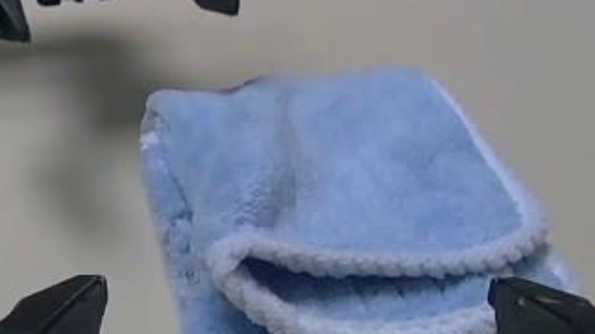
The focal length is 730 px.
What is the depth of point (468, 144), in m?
0.257
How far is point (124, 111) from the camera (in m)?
0.350
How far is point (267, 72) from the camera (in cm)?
38.9
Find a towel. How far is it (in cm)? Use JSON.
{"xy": [322, 168], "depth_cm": 24.8}
